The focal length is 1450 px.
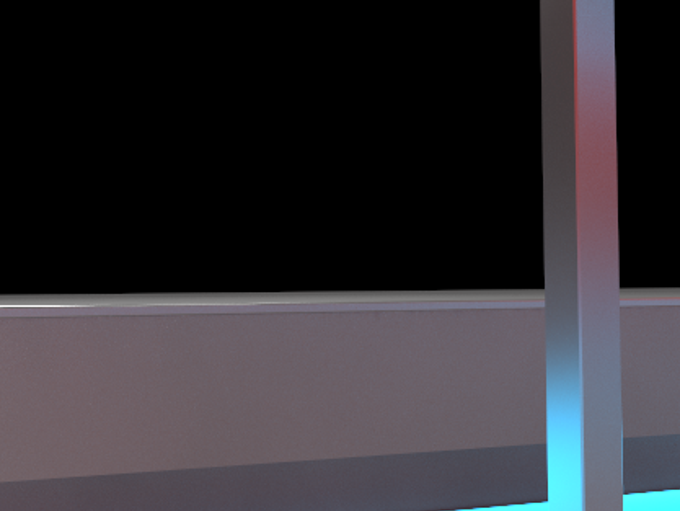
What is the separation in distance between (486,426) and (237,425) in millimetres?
295

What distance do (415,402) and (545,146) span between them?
0.81 meters

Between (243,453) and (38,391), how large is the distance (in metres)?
0.22

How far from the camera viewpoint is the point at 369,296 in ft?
6.33

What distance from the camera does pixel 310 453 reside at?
1420 mm

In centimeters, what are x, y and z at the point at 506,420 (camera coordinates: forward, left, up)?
(155, -17, -17)

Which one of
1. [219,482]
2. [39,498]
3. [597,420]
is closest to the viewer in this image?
[597,420]

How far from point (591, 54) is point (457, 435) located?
2.86 feet

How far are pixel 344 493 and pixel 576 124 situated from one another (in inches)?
41.4

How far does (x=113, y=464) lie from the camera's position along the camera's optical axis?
131 centimetres

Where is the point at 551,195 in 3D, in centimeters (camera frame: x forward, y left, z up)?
(70, -10, 3)

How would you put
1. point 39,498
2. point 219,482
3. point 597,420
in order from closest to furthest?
point 597,420 → point 39,498 → point 219,482

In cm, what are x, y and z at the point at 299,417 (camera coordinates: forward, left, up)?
(141, 4, -16)

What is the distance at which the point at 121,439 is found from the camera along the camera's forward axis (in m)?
1.31

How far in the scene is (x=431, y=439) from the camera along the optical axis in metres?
1.50

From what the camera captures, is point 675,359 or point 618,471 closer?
point 618,471

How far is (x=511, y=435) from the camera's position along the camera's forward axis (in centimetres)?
155

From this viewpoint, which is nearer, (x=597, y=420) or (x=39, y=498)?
(x=597, y=420)

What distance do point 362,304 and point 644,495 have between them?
0.62 metres

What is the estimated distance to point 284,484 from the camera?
1634 mm

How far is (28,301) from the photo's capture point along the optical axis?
1.63 metres

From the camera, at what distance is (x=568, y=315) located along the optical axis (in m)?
0.69
